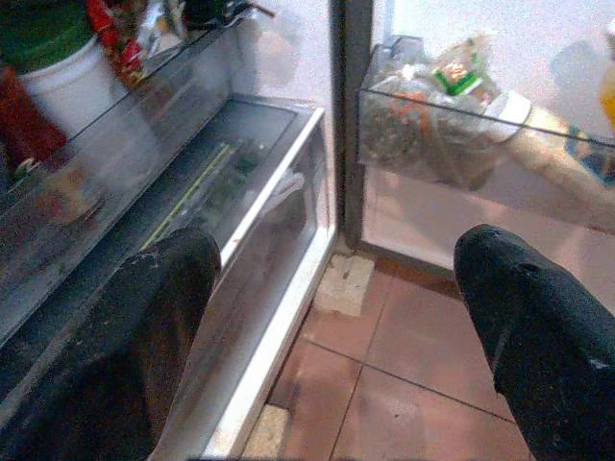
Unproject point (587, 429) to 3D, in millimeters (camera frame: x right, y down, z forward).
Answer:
(39, 28, 56)

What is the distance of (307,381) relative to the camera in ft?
2.288

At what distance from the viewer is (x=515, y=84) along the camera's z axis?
0.390 m

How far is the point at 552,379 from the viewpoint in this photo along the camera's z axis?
0.205ft

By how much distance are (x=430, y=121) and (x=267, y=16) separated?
0.780ft

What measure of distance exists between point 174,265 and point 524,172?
1.128 ft

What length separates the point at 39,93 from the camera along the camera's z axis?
0.320 metres

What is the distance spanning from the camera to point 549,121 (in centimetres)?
31.1

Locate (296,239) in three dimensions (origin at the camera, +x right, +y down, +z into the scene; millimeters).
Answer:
(-17, 17, 622)

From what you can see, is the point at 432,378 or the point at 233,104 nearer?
the point at 233,104

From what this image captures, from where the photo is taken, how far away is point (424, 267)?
714 millimetres

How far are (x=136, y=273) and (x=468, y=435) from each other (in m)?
0.712

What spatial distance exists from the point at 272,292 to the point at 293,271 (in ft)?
0.248

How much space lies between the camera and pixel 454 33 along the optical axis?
38.0 centimetres

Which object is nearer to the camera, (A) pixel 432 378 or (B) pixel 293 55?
(B) pixel 293 55

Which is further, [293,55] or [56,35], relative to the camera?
[293,55]

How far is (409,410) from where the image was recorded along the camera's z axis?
2.176 ft

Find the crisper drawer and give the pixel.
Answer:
(240, 192)
